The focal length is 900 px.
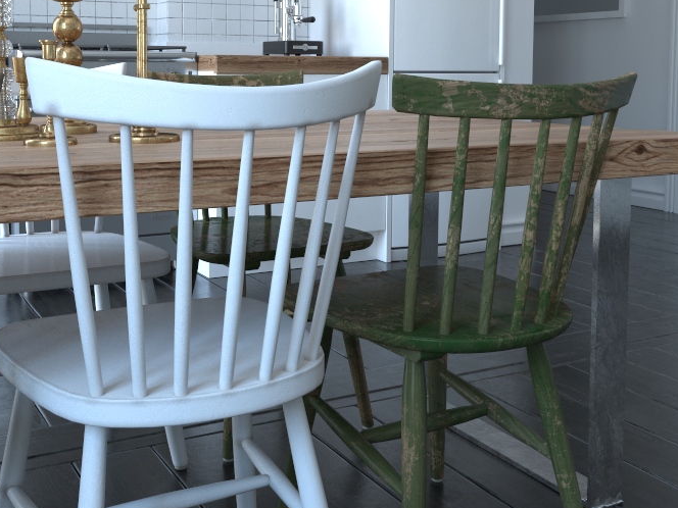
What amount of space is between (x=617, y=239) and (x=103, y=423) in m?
1.04

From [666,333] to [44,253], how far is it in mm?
1969

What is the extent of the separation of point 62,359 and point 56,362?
0.01m

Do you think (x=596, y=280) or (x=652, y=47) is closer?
(x=596, y=280)

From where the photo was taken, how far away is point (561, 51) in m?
5.95

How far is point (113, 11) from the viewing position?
393 centimetres

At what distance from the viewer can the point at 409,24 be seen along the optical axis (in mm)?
3730

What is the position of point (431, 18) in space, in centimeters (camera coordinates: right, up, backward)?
(40, 100, -377)

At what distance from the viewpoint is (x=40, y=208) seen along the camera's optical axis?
3.34ft

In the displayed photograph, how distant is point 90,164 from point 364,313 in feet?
1.87

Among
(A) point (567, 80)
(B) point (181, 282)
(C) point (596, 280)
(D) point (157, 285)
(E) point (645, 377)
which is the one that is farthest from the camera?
(A) point (567, 80)

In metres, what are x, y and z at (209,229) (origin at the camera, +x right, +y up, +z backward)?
(-0.31, 0.06, -2.17)

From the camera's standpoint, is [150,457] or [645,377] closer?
[150,457]

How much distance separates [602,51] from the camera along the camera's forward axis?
222 inches

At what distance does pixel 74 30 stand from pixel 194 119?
0.71m

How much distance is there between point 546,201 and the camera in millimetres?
5707

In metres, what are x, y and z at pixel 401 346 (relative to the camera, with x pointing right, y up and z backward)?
(0.09, -0.13, -1.36)

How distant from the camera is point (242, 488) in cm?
141

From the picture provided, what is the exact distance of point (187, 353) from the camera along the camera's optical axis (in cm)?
108

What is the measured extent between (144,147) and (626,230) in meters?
0.93

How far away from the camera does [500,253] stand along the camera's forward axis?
13.5 feet

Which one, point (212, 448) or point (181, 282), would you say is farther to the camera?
point (212, 448)

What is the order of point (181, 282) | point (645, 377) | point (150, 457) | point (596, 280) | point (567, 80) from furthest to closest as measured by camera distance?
point (567, 80)
point (645, 377)
point (150, 457)
point (596, 280)
point (181, 282)
